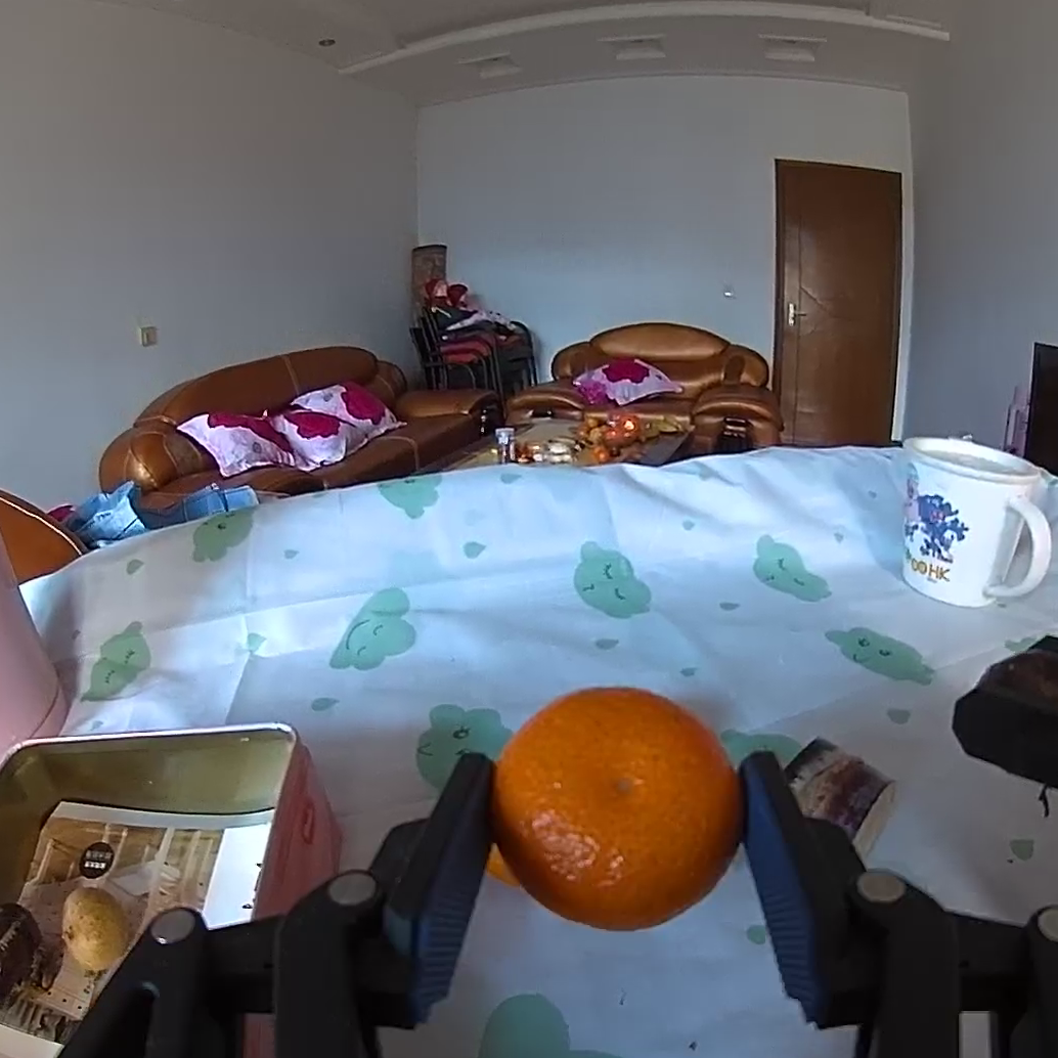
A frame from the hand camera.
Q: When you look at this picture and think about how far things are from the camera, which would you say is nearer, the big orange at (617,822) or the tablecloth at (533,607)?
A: The big orange is closer.
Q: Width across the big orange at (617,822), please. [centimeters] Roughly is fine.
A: That'd be about 4 cm.
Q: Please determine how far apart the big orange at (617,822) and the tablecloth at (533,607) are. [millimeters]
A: Looks like 276 mm.
